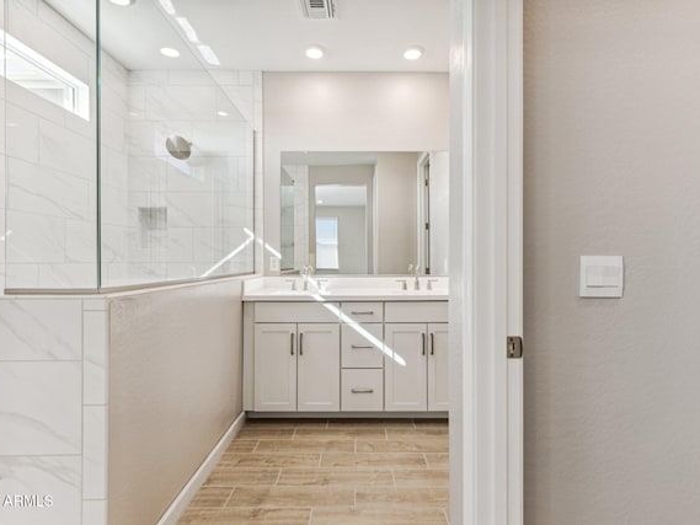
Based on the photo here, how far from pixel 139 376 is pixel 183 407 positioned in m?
0.48

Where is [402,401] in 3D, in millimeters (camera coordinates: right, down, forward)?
(355, 931, 2896)

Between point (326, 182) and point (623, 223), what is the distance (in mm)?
2642

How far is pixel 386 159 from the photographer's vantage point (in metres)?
3.43

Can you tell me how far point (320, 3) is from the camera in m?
2.43

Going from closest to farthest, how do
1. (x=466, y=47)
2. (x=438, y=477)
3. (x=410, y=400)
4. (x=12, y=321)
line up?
(x=466, y=47) < (x=12, y=321) < (x=438, y=477) < (x=410, y=400)

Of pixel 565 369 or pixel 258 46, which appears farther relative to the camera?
pixel 258 46

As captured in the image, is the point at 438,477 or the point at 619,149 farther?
the point at 438,477

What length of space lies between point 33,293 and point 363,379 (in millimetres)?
2019

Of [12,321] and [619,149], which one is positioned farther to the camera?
[12,321]

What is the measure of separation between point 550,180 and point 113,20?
162 centimetres

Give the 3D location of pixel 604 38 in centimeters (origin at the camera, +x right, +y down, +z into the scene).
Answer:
(59, -52, 99)

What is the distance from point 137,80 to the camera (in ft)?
6.18

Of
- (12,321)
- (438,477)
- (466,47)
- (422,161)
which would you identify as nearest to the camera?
(466,47)

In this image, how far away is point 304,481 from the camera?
7.10 feet

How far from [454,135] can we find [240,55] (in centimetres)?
256

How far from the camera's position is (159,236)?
1931mm

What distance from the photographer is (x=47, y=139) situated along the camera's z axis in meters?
1.49

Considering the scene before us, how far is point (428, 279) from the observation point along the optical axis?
338cm

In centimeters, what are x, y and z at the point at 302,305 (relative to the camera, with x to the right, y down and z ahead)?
(-32, 29, 293)

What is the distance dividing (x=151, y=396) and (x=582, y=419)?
1.42 metres

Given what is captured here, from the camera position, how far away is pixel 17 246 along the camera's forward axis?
55.9 inches

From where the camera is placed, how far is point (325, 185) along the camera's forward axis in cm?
344
